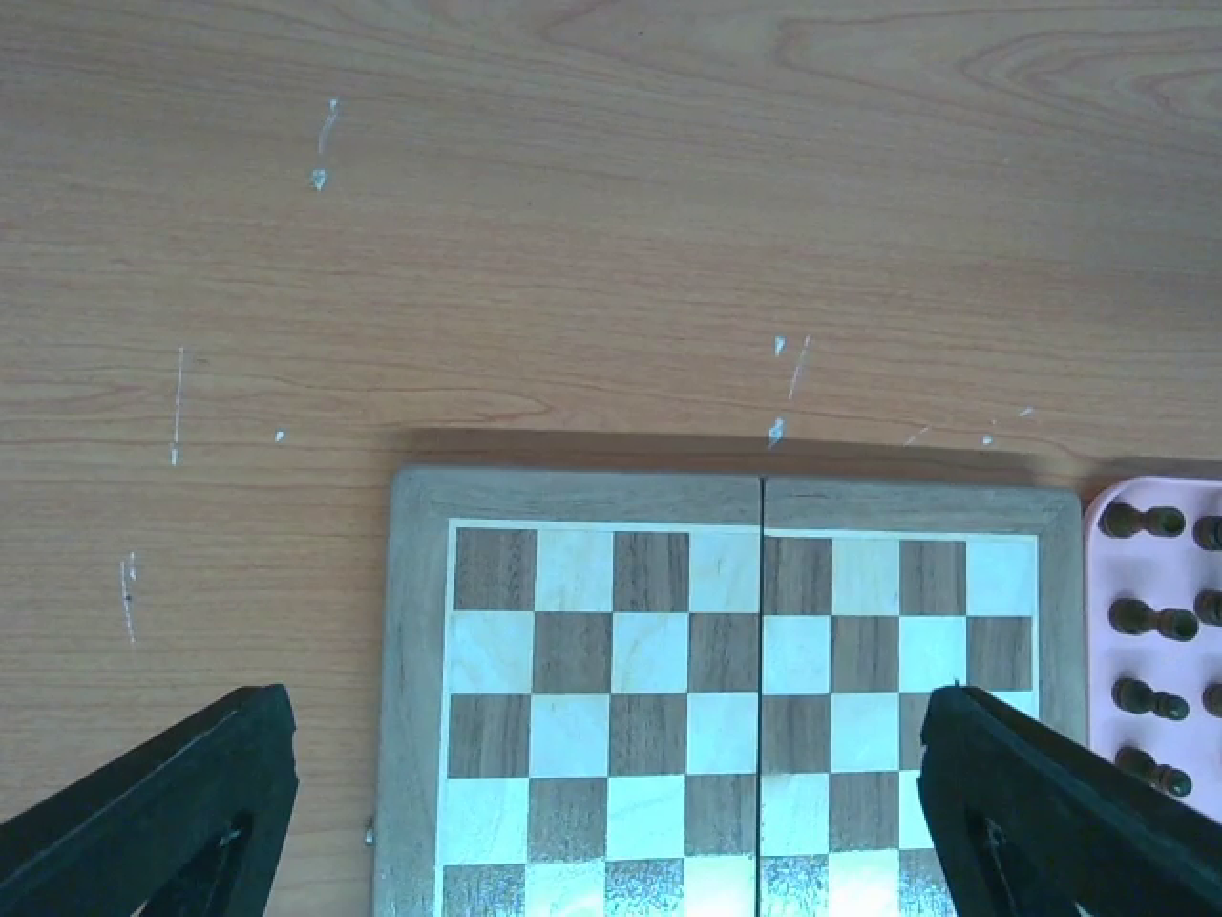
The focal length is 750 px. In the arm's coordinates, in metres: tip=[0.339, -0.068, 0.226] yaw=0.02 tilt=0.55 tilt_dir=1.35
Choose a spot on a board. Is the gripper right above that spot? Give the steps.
Board: at (659, 682)
Where the gripper would land: (535, 601)
Offset right in the picture ≈ 0.048 m
Offset up in the picture ≈ -0.031 m
Picture right, in the arm's axes = (cos(yaw), sin(yaw)) = (cos(0.02), sin(0.02)) = (1.000, 0.020)
Picture up, in the arm's axes = (-sin(yaw), cos(yaw)) = (-0.020, 1.000)
Move = offset right × picture right + offset up × picture up = 0.048 × (1.000, 0.020) + (-0.031) × (-0.020, 1.000) = (0.049, -0.030) m
New position = tip + move = (0.339, -0.068) + (0.049, -0.030) = (0.388, -0.098) m
Distance to move = √(0.049² + (-0.030)²) = 0.057 m
Lined up (within 0.02 m)? 0.057 ≥ 0.02, so no
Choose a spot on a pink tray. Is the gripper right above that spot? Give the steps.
Pink tray: at (1165, 572)
Where the gripper would land: (535, 601)
Offset right in the picture ≈ 0.293 m
Offset up in the picture ≈ 0.008 m
Picture right, in the arm's axes = (cos(yaw), sin(yaw)) = (cos(0.02), sin(0.02)) = (1.000, 0.020)
Picture up, in the arm's axes = (-sin(yaw), cos(yaw)) = (-0.020, 1.000)
Move = offset right × picture right + offset up × picture up = 0.293 × (1.000, 0.020) + 0.008 × (-0.020, 1.000) = (0.293, 0.014) m
New position = tip + move = (0.339, -0.068) + (0.293, 0.014) = (0.632, -0.054) m
Distance to move = √(0.293² + 0.014²) = 0.293 m
Lined up (within 0.02 m)? 0.293 ≥ 0.02, so no
